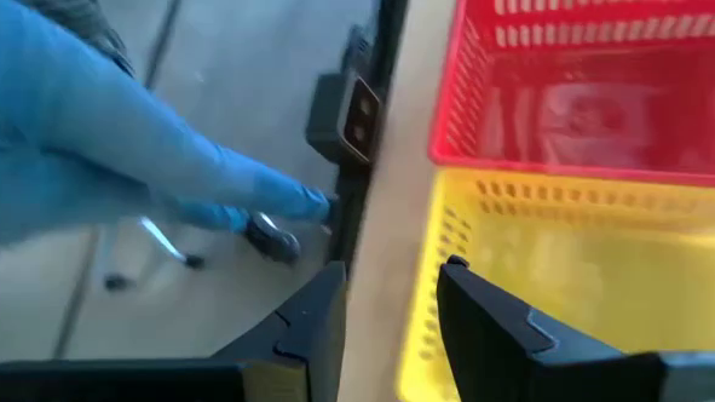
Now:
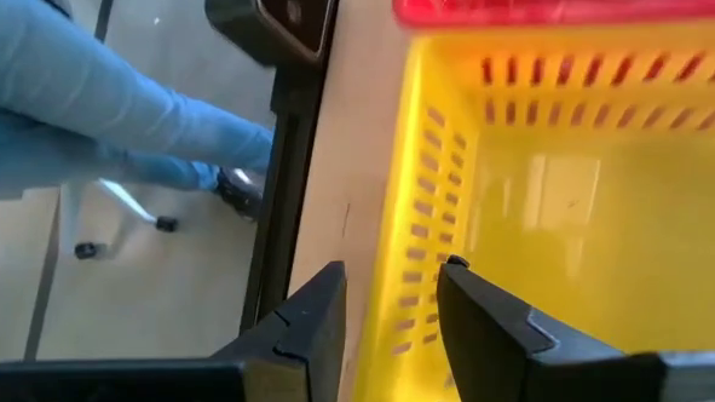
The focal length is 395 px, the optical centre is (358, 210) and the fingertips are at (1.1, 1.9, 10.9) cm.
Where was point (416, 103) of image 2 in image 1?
[439, 204]
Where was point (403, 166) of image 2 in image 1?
[429, 239]
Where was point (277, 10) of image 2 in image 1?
[349, 134]
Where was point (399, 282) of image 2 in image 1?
[425, 314]
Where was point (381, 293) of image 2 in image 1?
[412, 322]
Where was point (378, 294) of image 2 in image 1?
[409, 323]
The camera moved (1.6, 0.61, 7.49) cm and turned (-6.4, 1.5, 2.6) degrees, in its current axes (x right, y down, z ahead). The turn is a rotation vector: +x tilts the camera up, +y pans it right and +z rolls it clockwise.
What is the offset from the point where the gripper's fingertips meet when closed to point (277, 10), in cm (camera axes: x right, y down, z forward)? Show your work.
Match in image 1: (349, 134)
Lens distortion: small
Without the rotation = (349, 134) rotated by (6.4, -1.5, -2.6) degrees = (334, 88)
Shift in y = 88 - 10 = 78 px
Pixels from centre = 88 - 210 = -122 px
Depth = (focal length · move down - pixels from centre · move ahead) / shift = (395 · 0.61 - (-122) · 7.49) / 78 = (240.95 - (-913.78)) / 78 = 1154.73 / 78 = 14.8 cm
Right of the camera = (x - centre x) · depth / focal length = (277 - 358) · 14.8 / 395 = -3.0 cm
Down from the camera = (y - centre y) · depth / focal length = (10 - 210) · 14.8 / 395 = -7.5 cm
Offset = (right, down, depth) - fingertips = (-3.0, -7.5, 14.8) - (1.1, 1.9, 10.9) = (-4.1, -9.4, 3.9) cm
Between the fingers? no
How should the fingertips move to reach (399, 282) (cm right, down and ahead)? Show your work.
Match in image 1: (425, 314)
Lens distortion: small
Without the rotation = (425, 314) rotated by (6.4, -1.5, -2.6) degrees = (417, 265)
Shift in x = 417 - 399 = 18 px
Pixels from centre = 417 - 358 = 59 px
Depth = (focal length · move right - pixels from centre · move ahead) / shift = (395 · 1.6 - 59 · 7.49) / 18 = (632 - 441.91) / 18 = 190.09 / 18 = 10.6 cm
Right of the camera = (x - centre x) · depth / focal length = (399 - 358) · 10.6 / 395 = 1.1 cm
Down from the camera = (y - centre y) · depth / focal length = (282 - 210) · 10.6 / 395 = 1.9 cm
Offset = (right, down, depth) - fingertips = (1.1, 1.9, 10.6) - (1.1, 1.9, 10.9) = (0.0, 0.0, -0.3) cm
Between the fingers? yes
